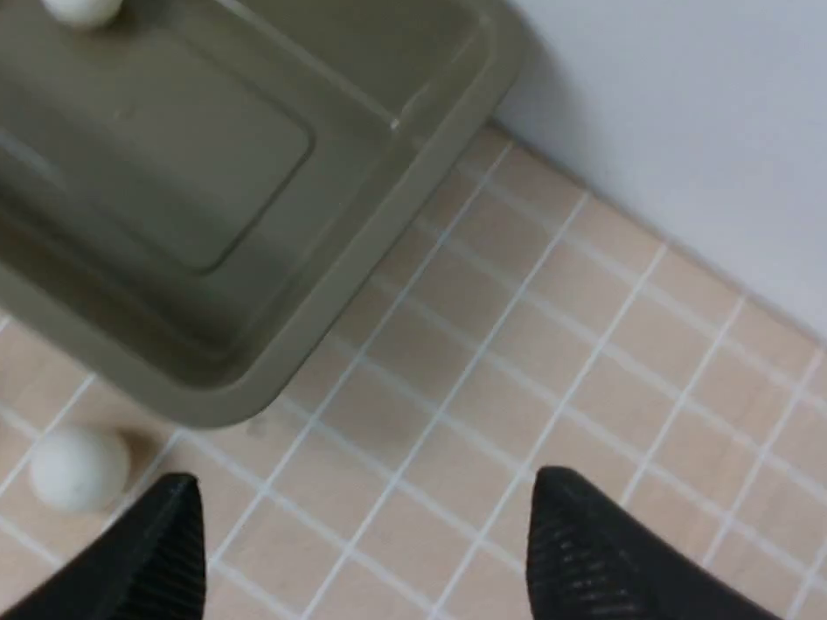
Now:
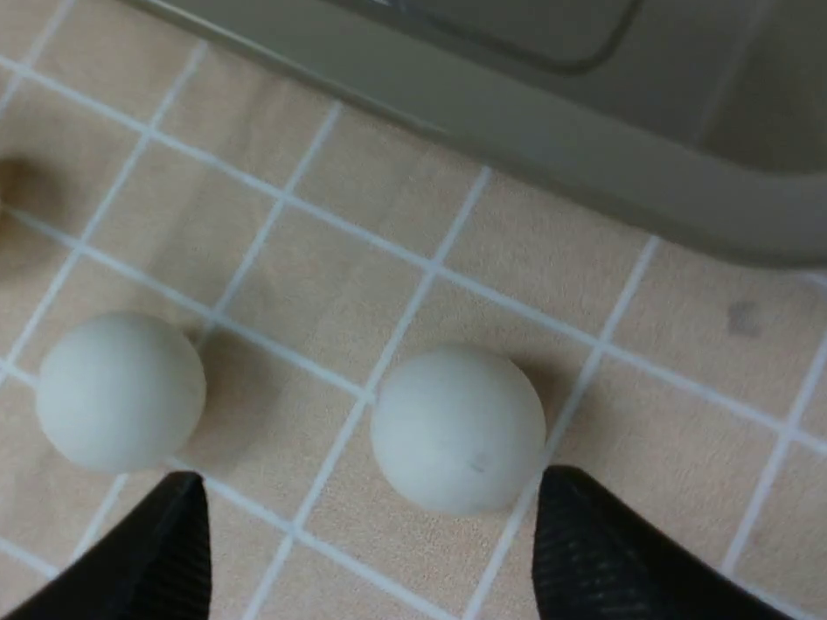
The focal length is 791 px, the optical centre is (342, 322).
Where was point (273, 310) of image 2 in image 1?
out of view
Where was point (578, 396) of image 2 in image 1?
[161, 456]
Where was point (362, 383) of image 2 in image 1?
[41, 430]
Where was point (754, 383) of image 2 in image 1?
[252, 460]
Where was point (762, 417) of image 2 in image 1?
[251, 478]
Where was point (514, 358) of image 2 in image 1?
[130, 429]
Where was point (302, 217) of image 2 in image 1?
[24, 326]
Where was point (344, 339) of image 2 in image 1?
[35, 404]
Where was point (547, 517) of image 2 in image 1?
on the gripper
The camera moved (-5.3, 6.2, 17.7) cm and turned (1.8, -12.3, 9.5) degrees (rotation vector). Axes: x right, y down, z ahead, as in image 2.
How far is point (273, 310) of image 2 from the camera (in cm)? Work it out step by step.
Match in image 1: out of view, so can't triangulate
Estimated depth: about 22.0 cm
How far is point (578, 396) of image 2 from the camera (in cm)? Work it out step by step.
Match in image 1: (161, 456)
Lens distortion: small
Without the rotation = (161, 456) rotated by (-1.8, 12.3, -9.5) degrees = (359, 492)
Disparity in x = 359 - 578 = -219 px
Pixels from centre = 359 - 342 = 17 px
Depth = (focal length * move right - pixels from centre * move ahead) / disparity = (791 * (-5.3) - 17 * 17.7) / (-219) = (-4192.3 - 300.9) / (-219) = -4493.2 / (-219) = 20.5 cm
